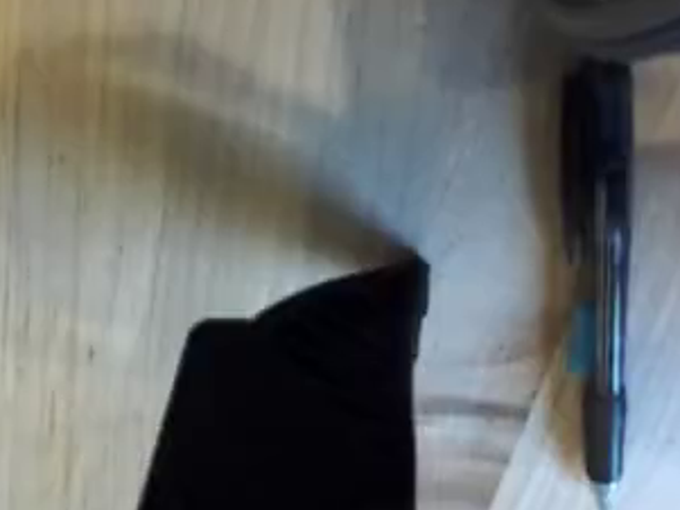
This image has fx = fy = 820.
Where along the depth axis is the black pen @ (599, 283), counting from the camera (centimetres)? 20.4
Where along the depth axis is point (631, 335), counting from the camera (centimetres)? 22.0
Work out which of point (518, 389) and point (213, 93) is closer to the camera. point (213, 93)
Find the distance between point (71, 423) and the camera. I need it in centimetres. 22.0
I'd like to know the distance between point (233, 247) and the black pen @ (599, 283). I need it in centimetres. 9.2
